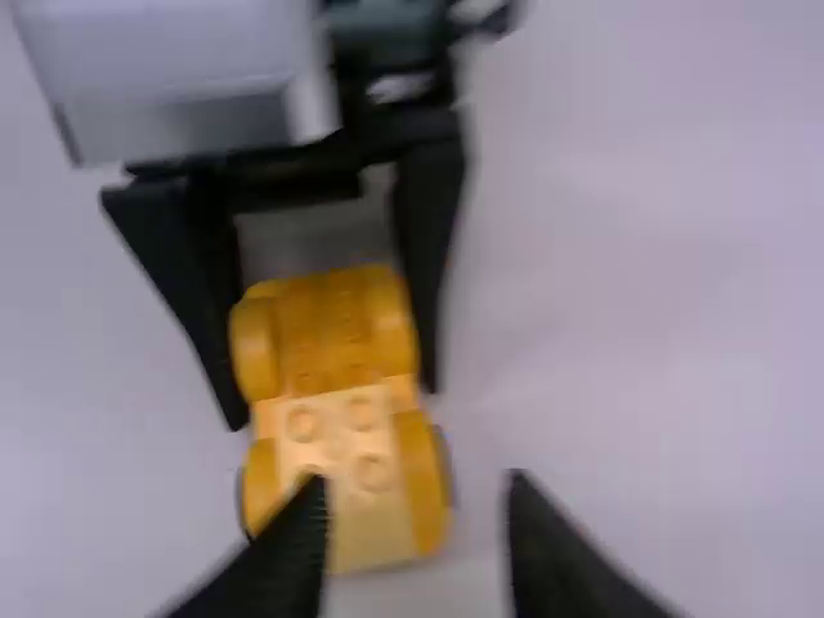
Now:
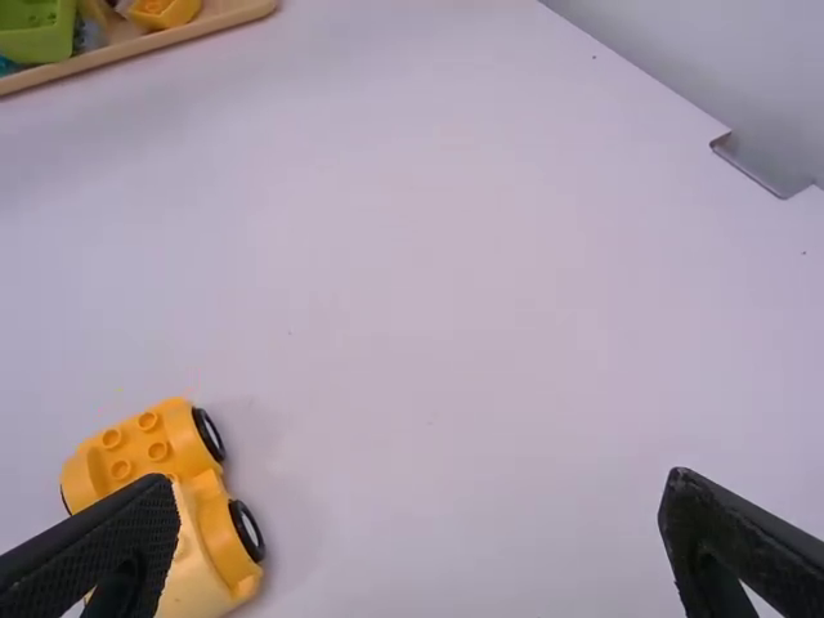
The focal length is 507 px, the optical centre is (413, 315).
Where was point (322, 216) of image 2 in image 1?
[624, 71]
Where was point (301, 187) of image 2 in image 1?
[604, 21]
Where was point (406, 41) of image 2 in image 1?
out of view
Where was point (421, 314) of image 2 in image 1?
[737, 252]
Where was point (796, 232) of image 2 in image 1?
out of view
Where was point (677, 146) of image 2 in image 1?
out of view
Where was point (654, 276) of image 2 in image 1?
out of view
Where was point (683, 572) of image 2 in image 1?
on the gripper
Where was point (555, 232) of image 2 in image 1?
out of view
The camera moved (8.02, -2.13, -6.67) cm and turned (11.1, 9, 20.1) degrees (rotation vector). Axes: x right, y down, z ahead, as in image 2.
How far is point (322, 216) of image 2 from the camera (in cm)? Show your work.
Same point in image 1: (624, 71)
Lens distortion: small
Without the rotation = (624, 71) rotated by (-11.1, -9, -20.1) degrees = (456, 151)
Shift in x = 456 - 322 = 134 px
Pixels from centre = 456 - 413 = 43 px
Depth = (focal length × move right - pixels from centre × move ahead) / shift = (507 × 8.02 - 43 × (-6.67)) / 134 = (4066.14 - (-286.81)) / 134 = 4352.95 / 134 = 32.5 cm
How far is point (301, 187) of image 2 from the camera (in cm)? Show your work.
Same point in image 1: (604, 21)
Lens distortion: small
Without the rotation = (604, 21) rotated by (-11.1, -9, -20.1) degrees = (424, 117)
Shift in x = 424 - 301 = 123 px
Pixels from centre = 424 - 413 = 11 px
Depth = (focal length × move right - pixels from centre × move ahead) / shift = (507 × 8.02 - 11 × (-6.67)) / 123 = (4066.14 - (-73.37)) / 123 = 4139.51 / 123 = 33.7 cm
